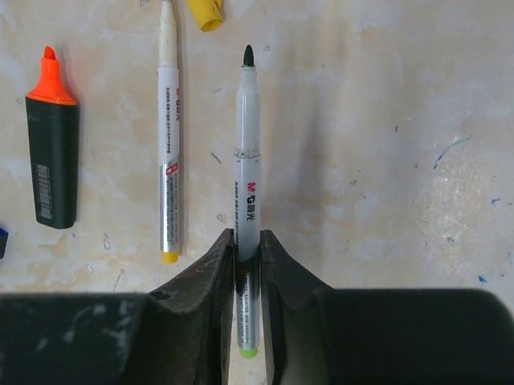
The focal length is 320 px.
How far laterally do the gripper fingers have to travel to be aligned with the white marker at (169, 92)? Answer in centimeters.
Left 3.8 centimeters.
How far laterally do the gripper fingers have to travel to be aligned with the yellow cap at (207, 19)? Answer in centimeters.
Left 1.7 centimeters.
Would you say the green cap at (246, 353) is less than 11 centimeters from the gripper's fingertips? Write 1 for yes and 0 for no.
1
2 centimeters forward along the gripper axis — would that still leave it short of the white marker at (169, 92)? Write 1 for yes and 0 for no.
1
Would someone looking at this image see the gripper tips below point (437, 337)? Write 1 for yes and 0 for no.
0.
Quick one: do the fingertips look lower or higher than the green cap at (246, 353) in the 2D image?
Higher.
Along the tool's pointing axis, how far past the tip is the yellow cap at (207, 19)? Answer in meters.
About 0.065 meters.
